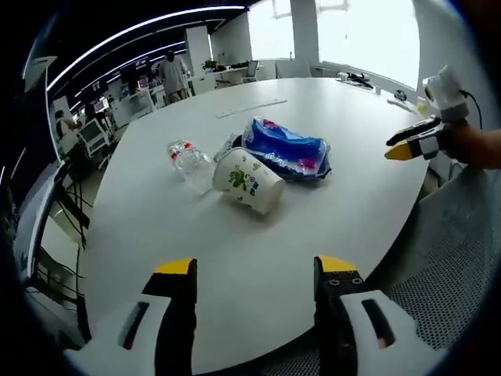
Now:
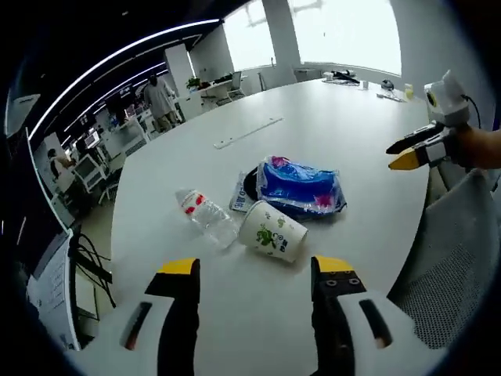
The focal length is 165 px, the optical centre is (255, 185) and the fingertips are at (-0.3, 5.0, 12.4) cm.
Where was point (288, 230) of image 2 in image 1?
[261, 174]
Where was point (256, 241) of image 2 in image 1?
[228, 183]
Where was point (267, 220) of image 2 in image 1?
[242, 162]
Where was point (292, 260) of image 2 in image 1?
[265, 212]
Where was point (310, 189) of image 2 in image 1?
[295, 151]
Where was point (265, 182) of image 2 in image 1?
[252, 136]
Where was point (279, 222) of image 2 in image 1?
[254, 165]
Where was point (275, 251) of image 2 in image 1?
[245, 194]
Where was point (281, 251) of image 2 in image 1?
[251, 194]
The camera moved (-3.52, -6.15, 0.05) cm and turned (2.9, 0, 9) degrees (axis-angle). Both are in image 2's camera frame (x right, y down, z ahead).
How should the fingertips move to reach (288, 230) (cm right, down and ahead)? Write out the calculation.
In image 1: (261, 174)
Lens distortion: small
With the camera's turn undone = (261, 174) rotated by (-2.9, 0, -9) degrees = (260, 182)
Disparity in y = 182 − 230 = -48 px
Pixels from centre = 182 − 185 = -3 px
Depth = (focal length × move down − pixels from centre × move ahead) ÷ disparity = (165 × (-6.15) − (-3) × 0.05) ÷ (-48) = (-1014.75 − (-0.15)) ÷ (-48) = -1014.6 ÷ (-48) = 21.1 cm
Right of the camera ≈ 4.4 cm
Down from the camera ≈ 5.9 cm
From the fingertips = (right, down, depth) − fingertips = (4.4, 5.9, 21.1) − (-0.3, 5.0, 12.4) = (4.7, 0.9, 8.7) cm
Between the fingers? no
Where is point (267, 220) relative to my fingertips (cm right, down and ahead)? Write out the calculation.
In image 1: (242, 162)
Lens distortion: small
With the camera's turn undone = (242, 162) rotated by (-2.9, 0, -9) degrees = (239, 173)
Disparity in y = 173 − 220 = -47 px
Pixels from centre = 173 − 185 = -12 px
Depth = (focal length × move down − pixels from centre × move ahead) ÷ disparity = (165 × (-6.15) − (-12) × 0.05) ÷ (-47) = (-1014.75 − (-0.6)) ÷ (-47) = -1014.15 ÷ (-47) = 21.6 cm
Right of the camera = (x − centre x) × depth ÷ focal length = (267 − 255) × 21.6 ÷ 165 = 1.6 cm
Down from the camera = (y − centre y) × depth ÷ focal length = (220 − 185) × 21.6 ÷ 165 = 4.6 cm
From the fingertips = (right, down, depth) − fingertips = (1.6, 4.6, 21.6) − (-0.3, 5.0, 12.4) = (1.9, -0.4, 9.2) cm
Between the fingers? no
